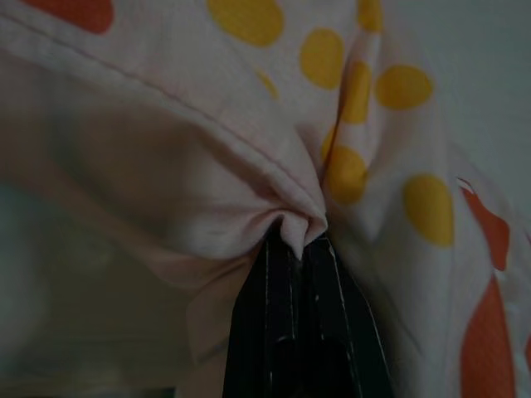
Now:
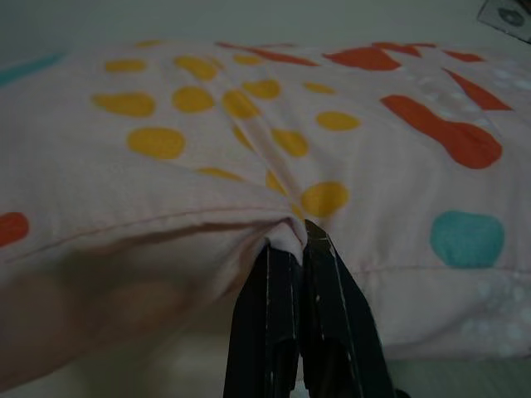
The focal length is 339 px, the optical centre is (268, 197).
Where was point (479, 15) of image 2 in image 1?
out of view
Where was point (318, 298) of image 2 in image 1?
on the gripper
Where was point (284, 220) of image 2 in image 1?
moved
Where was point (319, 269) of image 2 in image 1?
on the gripper
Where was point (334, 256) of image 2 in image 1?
on the gripper
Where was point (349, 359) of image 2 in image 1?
on the gripper
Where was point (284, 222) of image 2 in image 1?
moved
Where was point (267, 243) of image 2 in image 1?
moved
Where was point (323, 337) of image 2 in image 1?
on the gripper
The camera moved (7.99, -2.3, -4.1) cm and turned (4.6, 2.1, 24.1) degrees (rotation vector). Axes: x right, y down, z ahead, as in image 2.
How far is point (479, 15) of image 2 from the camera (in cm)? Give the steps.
Match in image 1: out of view, so can't triangulate
Estimated depth: about 65.2 cm
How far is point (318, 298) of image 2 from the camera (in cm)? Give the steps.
Match in image 1: it moves with the camera, so can't triangulate
Estimated depth: about 7.3 cm
